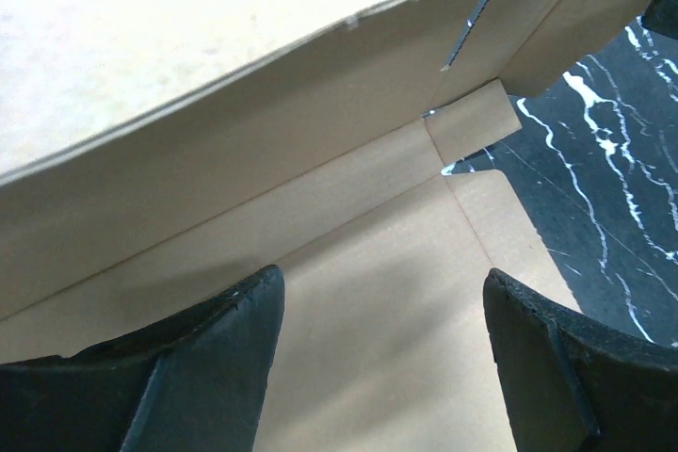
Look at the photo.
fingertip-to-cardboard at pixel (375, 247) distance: 3.6 centimetres
